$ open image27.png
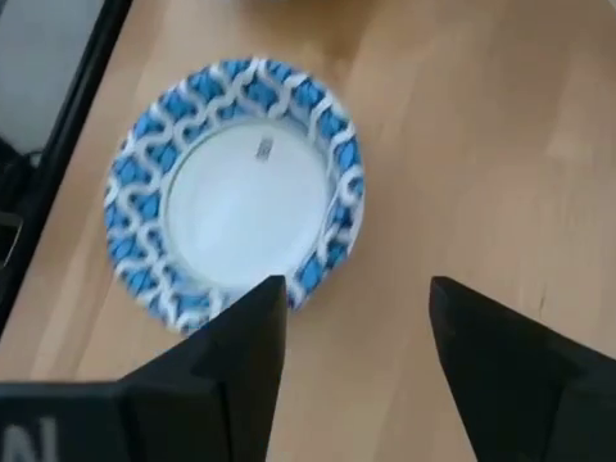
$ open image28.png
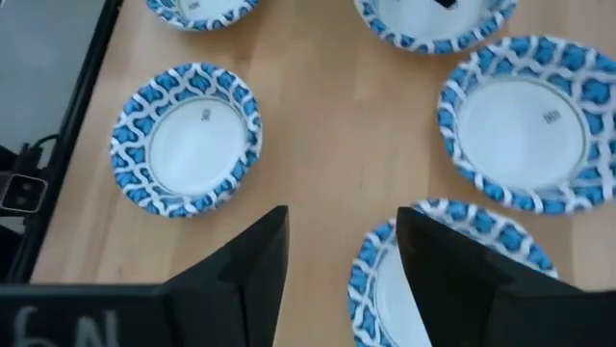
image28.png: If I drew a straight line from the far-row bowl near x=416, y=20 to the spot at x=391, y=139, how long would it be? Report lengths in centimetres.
15.4 cm
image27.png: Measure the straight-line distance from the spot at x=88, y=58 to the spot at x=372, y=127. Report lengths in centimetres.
27.2 cm
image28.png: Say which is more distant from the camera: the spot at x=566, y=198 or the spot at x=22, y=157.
the spot at x=22, y=157
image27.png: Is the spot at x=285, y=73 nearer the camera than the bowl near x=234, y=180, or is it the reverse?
the spot at x=285, y=73
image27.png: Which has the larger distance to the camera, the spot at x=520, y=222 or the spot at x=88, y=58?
the spot at x=88, y=58
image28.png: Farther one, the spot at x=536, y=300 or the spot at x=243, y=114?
the spot at x=243, y=114
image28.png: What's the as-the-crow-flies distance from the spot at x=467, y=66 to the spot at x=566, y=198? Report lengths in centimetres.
15.9 cm
